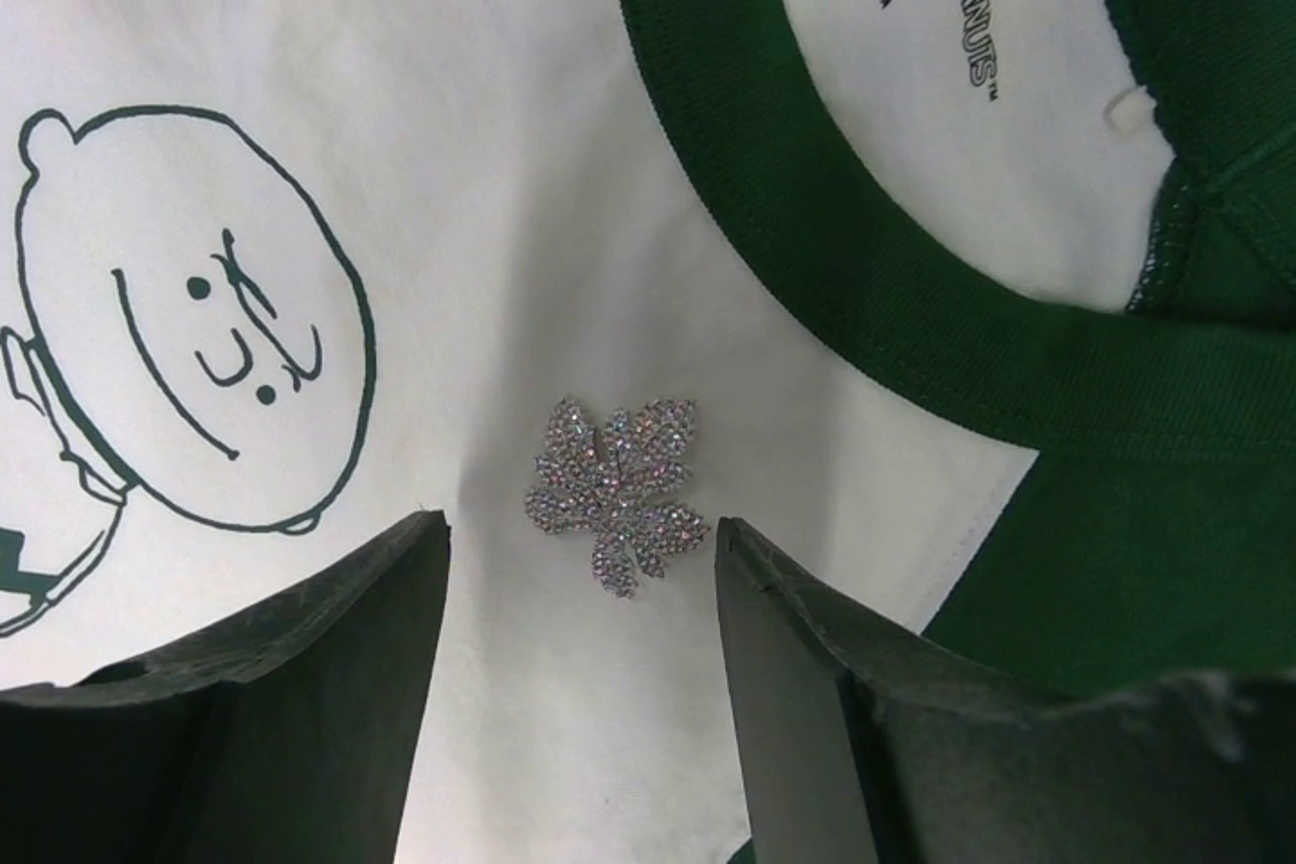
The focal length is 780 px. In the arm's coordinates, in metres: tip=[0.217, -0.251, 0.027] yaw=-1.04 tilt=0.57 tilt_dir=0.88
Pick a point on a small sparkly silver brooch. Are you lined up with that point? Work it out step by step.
Small sparkly silver brooch: at (607, 468)
Where the gripper would land: (595, 500)
Offset right in the picture ≈ 0.002 m
Offset up in the picture ≈ 0.008 m
Picture right, in the arm's axes = (cos(yaw), sin(yaw)) = (cos(-1.04), sin(-1.04)) = (0.506, -0.862)
Picture up, in the arm's axes = (-sin(yaw), cos(yaw)) = (0.862, 0.506)
Move = offset right × picture right + offset up × picture up = 0.002 × (0.506, -0.862) + 0.008 × (0.862, 0.506) = (0.008, 0.002) m
Goal = tip + move = (0.217, -0.251) + (0.008, 0.002) = (0.225, -0.249) m
Distance to move = √(0.008² + 0.002²) = 0.008 m
Lined up (within 0.02 m)? 0.008 < 0.02, so yes
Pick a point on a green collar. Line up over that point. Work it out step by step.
Green collar: at (1073, 382)
Where the gripper would land: (595, 500)
Offset right in the picture ≈ 0.085 m
Offset up in the picture ≈ 0.032 m
Picture right, in the arm's axes = (cos(yaw), sin(yaw)) = (cos(-1.04), sin(-1.04)) = (0.506, -0.862)
Picture up, in the arm's axes = (-sin(yaw), cos(yaw)) = (0.862, 0.506)
Move = offset right × picture right + offset up × picture up = 0.085 × (0.506, -0.862) + 0.032 × (0.862, 0.506) = (0.071, -0.057) m
Goal = tip + move = (0.217, -0.251) + (0.071, -0.057) = (0.288, -0.308) m
Distance to move = √(0.071² + (-0.057)²) = 0.091 m
Already lined up (within 0.02 m)? 0.091 ≥ 0.02, so no
